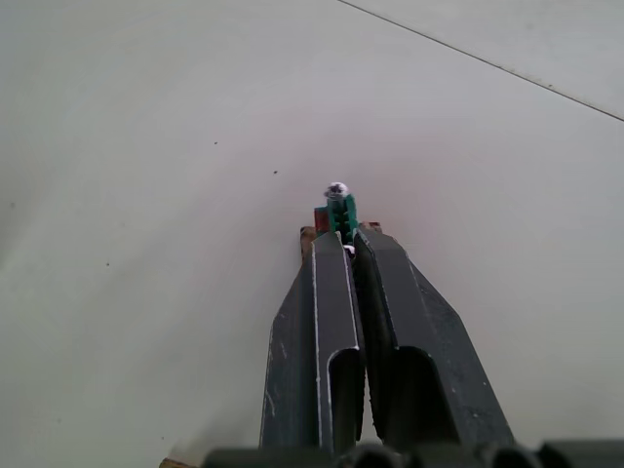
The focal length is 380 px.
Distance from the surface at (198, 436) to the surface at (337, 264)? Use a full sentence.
Measured point to point, the surface at (337, 264) and the surface at (198, 436) are 5.8 cm apart.
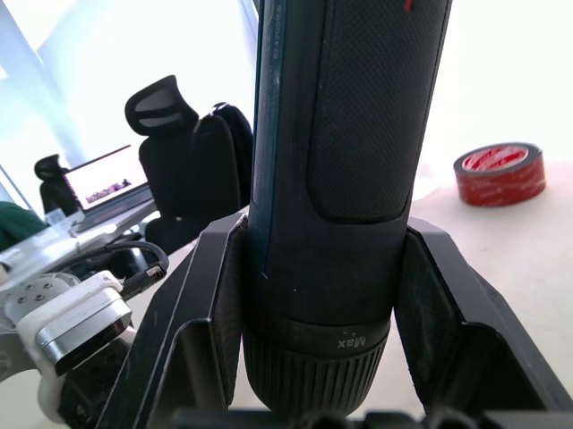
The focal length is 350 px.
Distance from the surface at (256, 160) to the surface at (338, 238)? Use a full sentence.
Measured point to point, the surface at (338, 238) and the surface at (256, 160) are 2.4 cm apart.
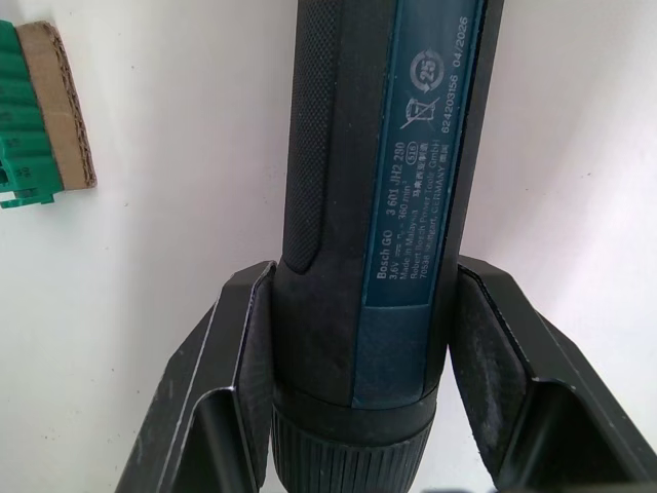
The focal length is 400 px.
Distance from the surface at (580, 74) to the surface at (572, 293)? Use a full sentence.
Measured point to point, the surface at (572, 293) and the surface at (580, 74) are 5.7 cm apart.
